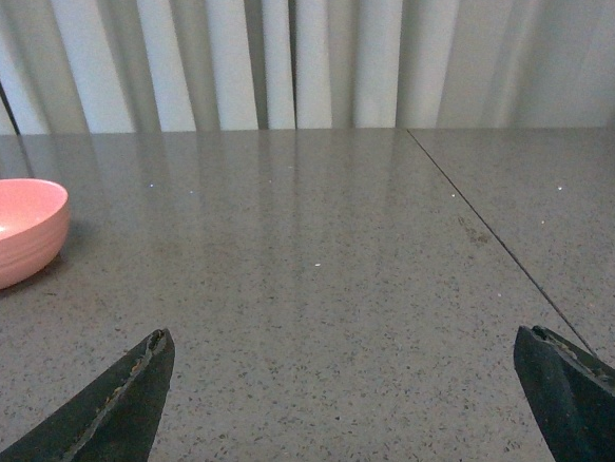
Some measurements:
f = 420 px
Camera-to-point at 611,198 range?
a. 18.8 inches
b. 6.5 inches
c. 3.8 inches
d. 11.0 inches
a.
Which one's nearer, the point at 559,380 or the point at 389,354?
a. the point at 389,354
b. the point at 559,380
b.
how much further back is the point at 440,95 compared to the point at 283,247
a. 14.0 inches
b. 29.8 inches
a.
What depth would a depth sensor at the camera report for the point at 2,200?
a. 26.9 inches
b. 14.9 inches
b.
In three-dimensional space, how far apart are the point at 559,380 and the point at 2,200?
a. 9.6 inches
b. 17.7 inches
b.
